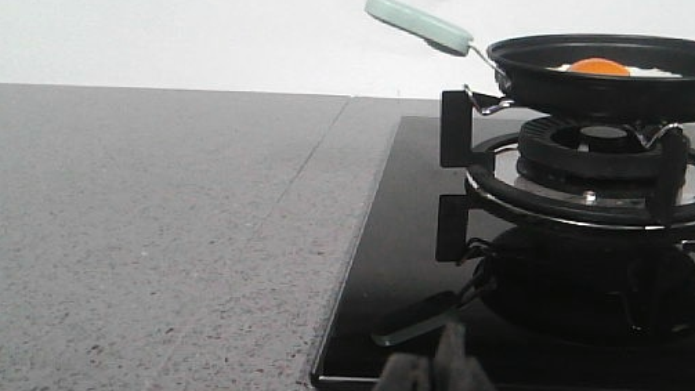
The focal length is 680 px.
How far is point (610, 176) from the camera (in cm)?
40.3
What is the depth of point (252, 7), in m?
0.684
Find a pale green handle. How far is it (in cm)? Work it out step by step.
Position in the image: (419, 21)
Endpoints: (367, 1), (471, 49)
Apparent size = sqrt((471 - 367)^2 + (49 - 1)^2) = 115 px
Physical size: about 6.4 cm
Distance = focal length * physical size / apparent size = 680 * 6.4 / 115 = 37.8 cm
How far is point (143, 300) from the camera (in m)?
0.311
